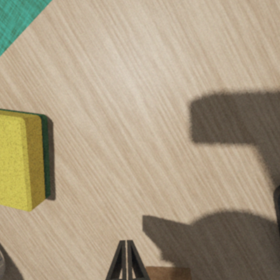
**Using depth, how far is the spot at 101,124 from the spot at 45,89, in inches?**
~2 inches

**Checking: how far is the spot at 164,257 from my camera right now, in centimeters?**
~14 centimeters

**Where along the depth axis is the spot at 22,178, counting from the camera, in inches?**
~5 inches

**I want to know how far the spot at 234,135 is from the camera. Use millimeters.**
~115 millimeters

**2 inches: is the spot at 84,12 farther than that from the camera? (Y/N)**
Y

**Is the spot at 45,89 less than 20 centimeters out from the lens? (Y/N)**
Y

